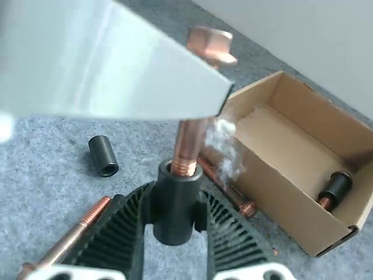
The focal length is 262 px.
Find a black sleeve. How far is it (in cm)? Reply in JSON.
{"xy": [175, 205], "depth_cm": 10.5}
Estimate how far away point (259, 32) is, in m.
0.493
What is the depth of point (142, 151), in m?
0.253
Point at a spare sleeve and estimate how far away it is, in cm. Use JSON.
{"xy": [103, 155], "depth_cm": 22.1}
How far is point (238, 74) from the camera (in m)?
0.408
